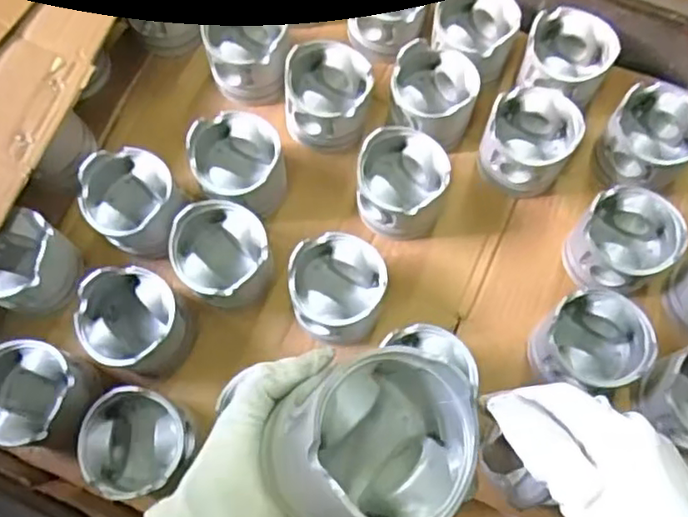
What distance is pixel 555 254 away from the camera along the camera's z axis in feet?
2.25

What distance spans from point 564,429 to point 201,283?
38.3 cm

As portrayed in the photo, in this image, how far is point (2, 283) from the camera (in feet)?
2.02

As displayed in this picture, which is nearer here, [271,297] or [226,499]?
[226,499]

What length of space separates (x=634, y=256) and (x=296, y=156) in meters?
0.36

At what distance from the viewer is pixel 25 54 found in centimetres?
64.4

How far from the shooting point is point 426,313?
672 millimetres

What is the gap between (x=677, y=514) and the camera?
27.6cm

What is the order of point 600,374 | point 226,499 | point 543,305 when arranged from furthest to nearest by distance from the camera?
point 543,305 > point 600,374 > point 226,499

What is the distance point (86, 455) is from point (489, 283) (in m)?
0.42

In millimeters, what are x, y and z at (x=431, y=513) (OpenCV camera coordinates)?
(44, 128, 326)

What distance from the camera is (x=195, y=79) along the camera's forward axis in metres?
0.75

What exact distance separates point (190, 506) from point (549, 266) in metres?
0.47

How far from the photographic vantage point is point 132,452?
609 mm

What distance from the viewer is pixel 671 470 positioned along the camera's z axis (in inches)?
11.40

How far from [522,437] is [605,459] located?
1.50 inches

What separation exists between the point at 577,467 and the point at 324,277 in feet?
1.28

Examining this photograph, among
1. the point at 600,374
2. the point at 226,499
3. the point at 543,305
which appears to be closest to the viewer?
the point at 226,499

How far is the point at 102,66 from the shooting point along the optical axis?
29.17 inches

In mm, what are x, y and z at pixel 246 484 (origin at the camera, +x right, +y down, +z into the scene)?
(-54, 126, 363)

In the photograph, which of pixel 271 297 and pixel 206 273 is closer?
pixel 206 273

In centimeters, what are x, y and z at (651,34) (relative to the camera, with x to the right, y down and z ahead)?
(33.8, -24.6, 71.3)

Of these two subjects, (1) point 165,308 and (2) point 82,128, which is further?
(2) point 82,128
